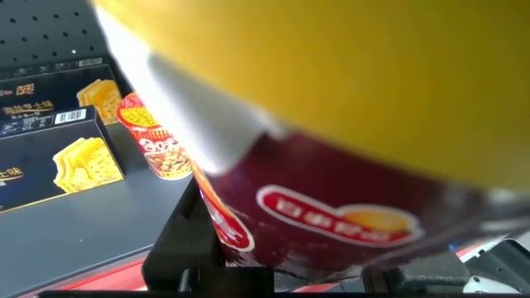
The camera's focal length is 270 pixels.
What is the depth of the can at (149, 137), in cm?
32.3
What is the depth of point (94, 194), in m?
0.33
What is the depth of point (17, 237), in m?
0.29
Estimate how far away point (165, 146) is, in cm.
30.5
